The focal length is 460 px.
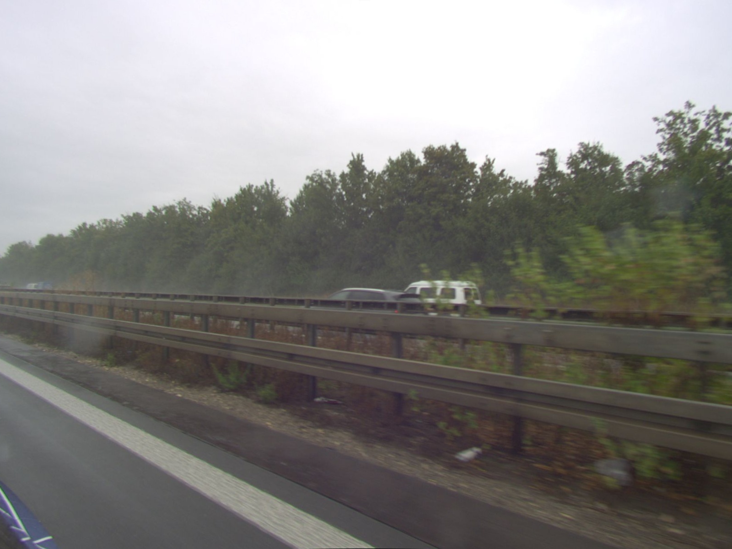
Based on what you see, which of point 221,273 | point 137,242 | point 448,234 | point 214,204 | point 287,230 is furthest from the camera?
point 137,242

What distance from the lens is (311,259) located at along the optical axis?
144 ft

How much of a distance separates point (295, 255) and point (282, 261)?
232 centimetres

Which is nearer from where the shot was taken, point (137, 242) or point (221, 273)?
point (221, 273)

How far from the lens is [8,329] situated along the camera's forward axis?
14.3 metres

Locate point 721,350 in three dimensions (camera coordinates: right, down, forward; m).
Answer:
(2.27, 0.47, 2.91)

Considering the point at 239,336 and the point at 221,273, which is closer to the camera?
the point at 239,336

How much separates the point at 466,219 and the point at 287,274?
65.4ft

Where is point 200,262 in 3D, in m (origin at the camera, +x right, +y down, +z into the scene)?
(-20.16, -1.45, 55.67)

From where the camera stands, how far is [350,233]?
42.0m

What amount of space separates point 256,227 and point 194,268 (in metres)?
8.90

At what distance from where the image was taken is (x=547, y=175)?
3372 cm

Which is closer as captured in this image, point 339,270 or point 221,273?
point 339,270

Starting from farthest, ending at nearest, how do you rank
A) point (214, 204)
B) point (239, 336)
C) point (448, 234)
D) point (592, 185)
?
point (214, 204), point (448, 234), point (592, 185), point (239, 336)

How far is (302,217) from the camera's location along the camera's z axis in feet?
160

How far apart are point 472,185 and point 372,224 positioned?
8953mm

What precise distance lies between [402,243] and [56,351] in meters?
27.7

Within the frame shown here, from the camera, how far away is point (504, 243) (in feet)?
99.7

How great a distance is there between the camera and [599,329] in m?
3.38

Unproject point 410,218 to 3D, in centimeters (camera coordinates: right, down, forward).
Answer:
(348, -431, 3600)

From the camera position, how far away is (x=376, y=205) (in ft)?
147

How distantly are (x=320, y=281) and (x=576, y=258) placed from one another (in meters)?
21.8

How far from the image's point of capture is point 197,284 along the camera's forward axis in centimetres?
5450
